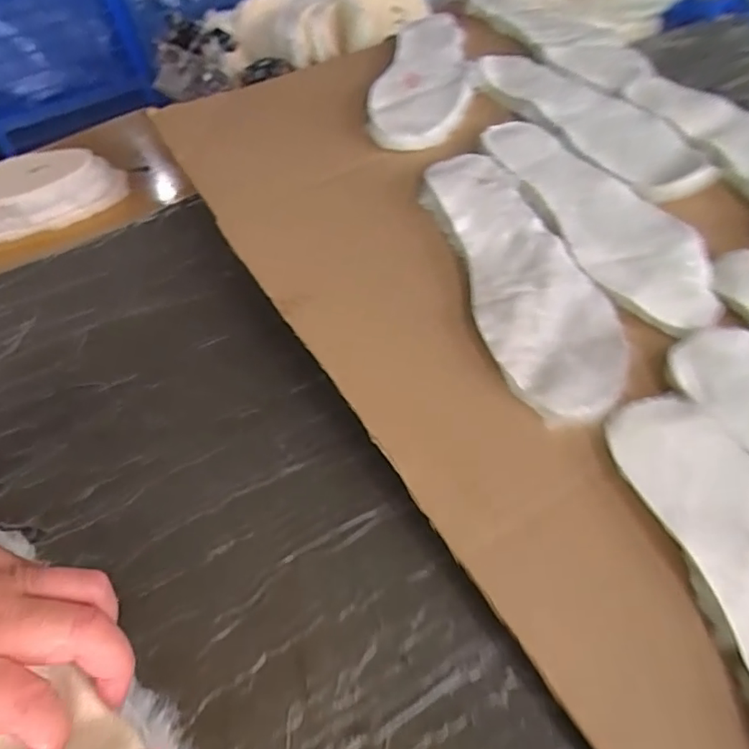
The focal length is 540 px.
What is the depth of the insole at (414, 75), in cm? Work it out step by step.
Edge pixels: (452, 15), (384, 148)
Real size: about 16.6 cm
Size in the image = sqrt((452 - 384)^2 + (148 - 15)^2) = 149 px
Depth = focal length * real size / size in the image = 540 * 16.6 / 149 = 60.2 cm
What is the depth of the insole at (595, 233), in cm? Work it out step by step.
Edge pixels: (481, 145), (721, 304)
Real size: about 23.8 cm
Size in the image = sqrt((721 - 481)^2 + (304 - 145)^2) = 288 px
Depth = focal length * real size / size in the image = 540 * 23.8 / 288 = 44.6 cm
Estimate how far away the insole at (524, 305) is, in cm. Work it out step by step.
Edge pixels: (452, 158), (601, 418)
Real size: about 22.8 cm
Size in the image = sqrt((601 - 452)^2 + (418 - 158)^2) = 300 px
Depth = focal length * real size / size in the image = 540 * 22.8 / 300 = 41.0 cm
